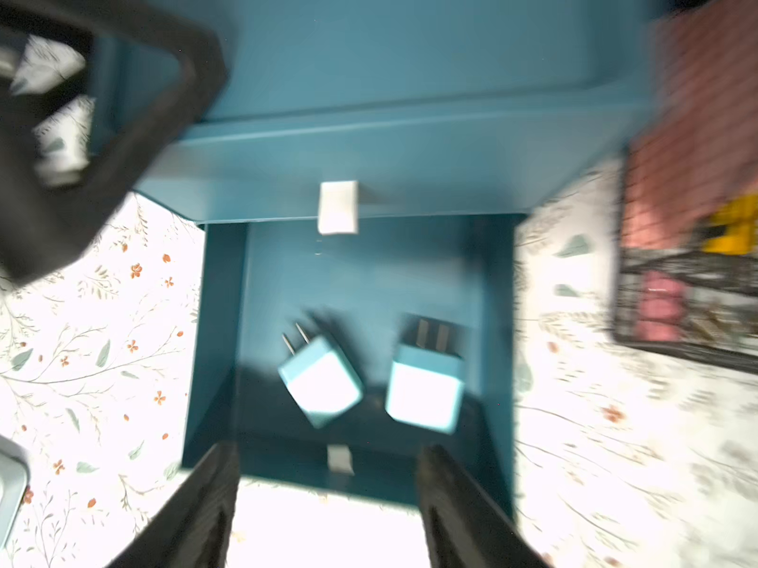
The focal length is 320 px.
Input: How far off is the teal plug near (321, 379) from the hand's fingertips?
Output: The teal plug near (321, 379) is 11.4 cm away.
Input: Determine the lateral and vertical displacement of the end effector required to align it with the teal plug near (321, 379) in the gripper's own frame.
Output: The gripper should go 1.0 cm to the left and 6.0 cm down.
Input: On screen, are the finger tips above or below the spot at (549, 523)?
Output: The finger tips appear above the spot at (549, 523) in the photo.
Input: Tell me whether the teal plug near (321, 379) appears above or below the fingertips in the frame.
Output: In the frame, the teal plug near (321, 379) is above the fingertips.
